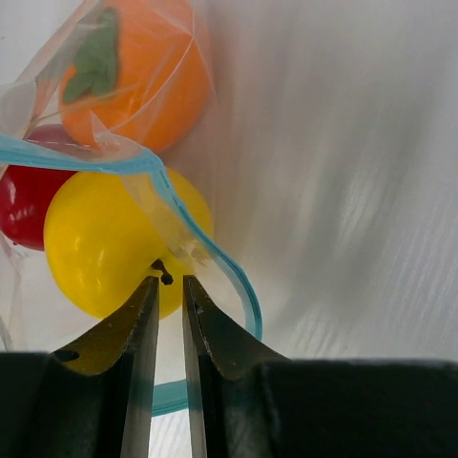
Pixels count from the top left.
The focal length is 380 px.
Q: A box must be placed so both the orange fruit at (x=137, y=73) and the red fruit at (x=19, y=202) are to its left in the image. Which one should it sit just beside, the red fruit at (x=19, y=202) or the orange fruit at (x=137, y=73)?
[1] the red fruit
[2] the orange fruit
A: 2
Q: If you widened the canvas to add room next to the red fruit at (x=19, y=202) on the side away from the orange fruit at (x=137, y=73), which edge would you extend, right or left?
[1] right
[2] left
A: 2
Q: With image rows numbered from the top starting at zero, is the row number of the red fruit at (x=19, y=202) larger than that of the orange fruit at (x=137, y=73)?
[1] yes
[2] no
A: 1
